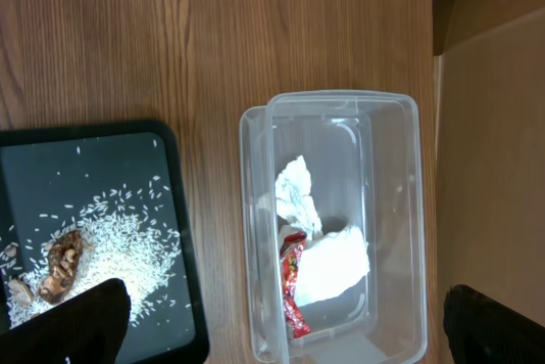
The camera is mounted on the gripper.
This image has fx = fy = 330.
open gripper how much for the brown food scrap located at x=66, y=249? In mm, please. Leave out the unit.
27

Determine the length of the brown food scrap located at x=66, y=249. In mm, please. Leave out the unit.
72

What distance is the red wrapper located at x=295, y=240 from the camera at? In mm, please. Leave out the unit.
378

